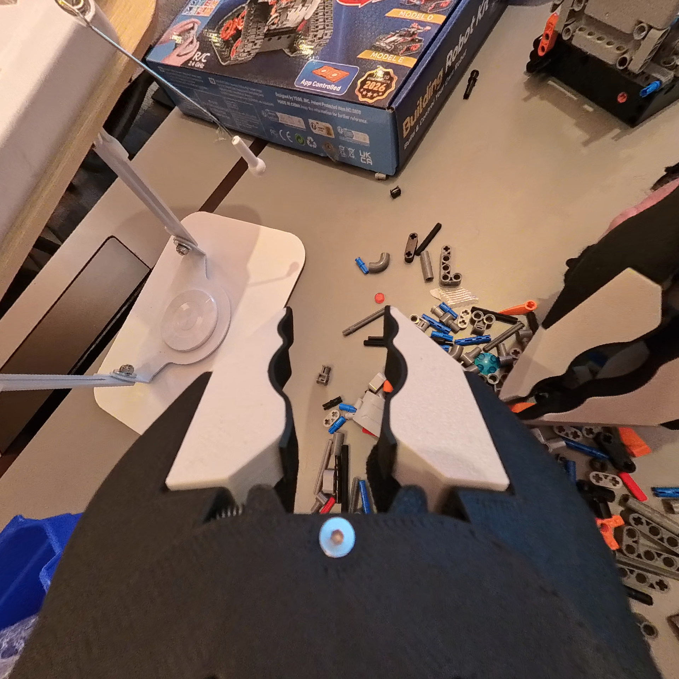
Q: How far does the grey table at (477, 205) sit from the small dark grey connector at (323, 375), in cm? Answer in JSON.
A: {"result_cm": 18.7}
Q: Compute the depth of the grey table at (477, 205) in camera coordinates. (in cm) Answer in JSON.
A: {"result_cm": 23.4}
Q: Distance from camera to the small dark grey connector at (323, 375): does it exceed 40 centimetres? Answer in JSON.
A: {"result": false}
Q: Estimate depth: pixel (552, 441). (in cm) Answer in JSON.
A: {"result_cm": 17.7}
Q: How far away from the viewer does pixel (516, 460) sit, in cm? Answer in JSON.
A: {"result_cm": 6.6}
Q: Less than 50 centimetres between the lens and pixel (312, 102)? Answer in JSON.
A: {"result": true}
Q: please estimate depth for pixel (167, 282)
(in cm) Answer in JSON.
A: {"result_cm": 29.7}
